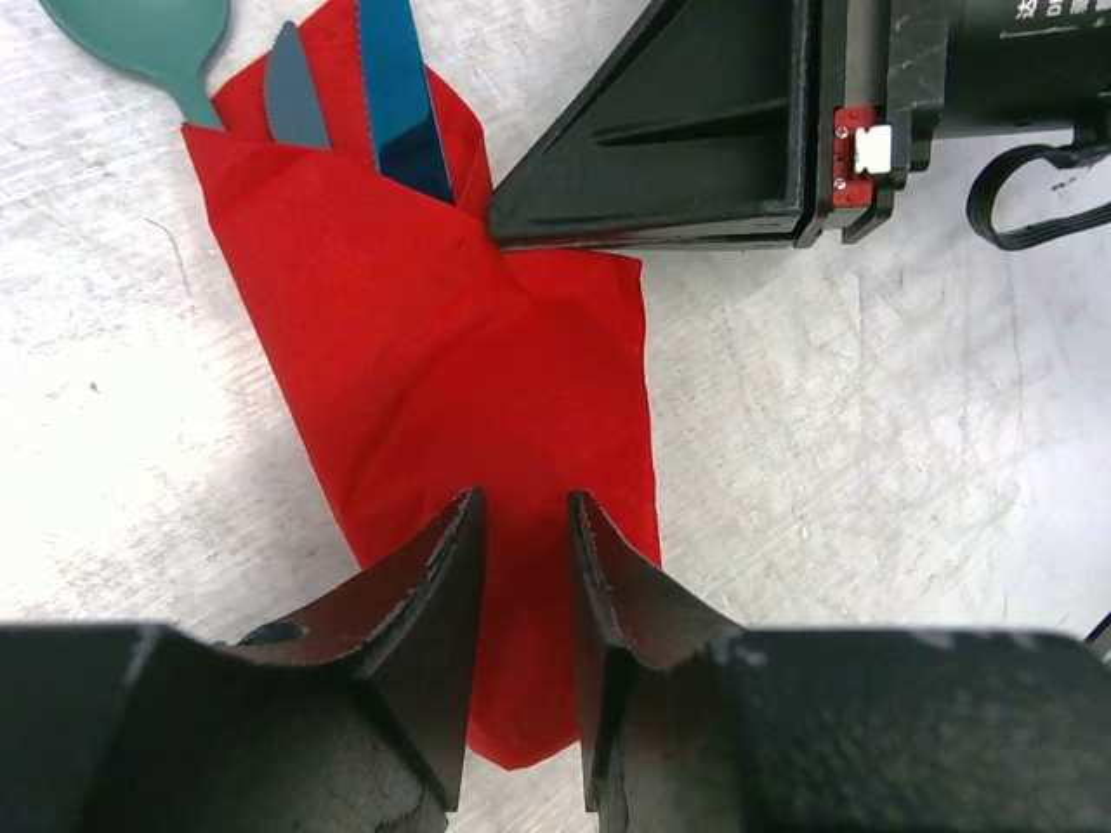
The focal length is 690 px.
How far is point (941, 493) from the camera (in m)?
0.26
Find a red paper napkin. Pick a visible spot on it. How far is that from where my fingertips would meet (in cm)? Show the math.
Where the fingertips would meet: pixel (529, 502), depth ≈ 14.9 cm
Red paper napkin: pixel (445, 365), depth ≈ 17.1 cm
Forward = object depth - fingertip depth = 17.1 - 14.9 = 2.2 cm
Right of the fingertips ≈ -2.2 cm
Down from the fingertips ≈ -3.2 cm
Total distance = √(forward² + right² + down²) = √(2.2² + (-2.2)² + (-3.2)²) = 4.5 cm
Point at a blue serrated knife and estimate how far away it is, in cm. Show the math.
Pixel: (394, 78)
Edges: (368, 109), (429, 96)
Span in the image = √((429 - 368)² + (109 - 96)²) = 62 px
Real span ≈ 1.7 cm
Depth = focal length · real span / span in the image = 690 · 1.7 / 62 = 18.9 cm
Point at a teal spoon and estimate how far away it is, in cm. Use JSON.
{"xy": [164, 42], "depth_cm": 16.3}
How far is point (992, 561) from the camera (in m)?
0.27
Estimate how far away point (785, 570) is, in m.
0.24
